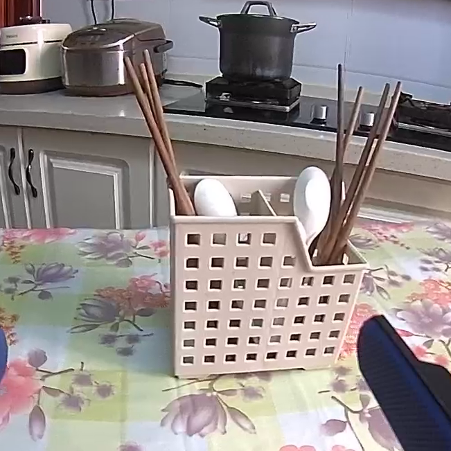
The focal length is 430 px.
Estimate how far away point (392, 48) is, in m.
1.129
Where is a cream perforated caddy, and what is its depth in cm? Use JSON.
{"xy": [254, 302], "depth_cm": 30.2}
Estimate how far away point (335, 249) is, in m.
0.329
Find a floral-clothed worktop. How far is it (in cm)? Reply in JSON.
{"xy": [116, 440], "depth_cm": 26.8}
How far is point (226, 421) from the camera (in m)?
0.289
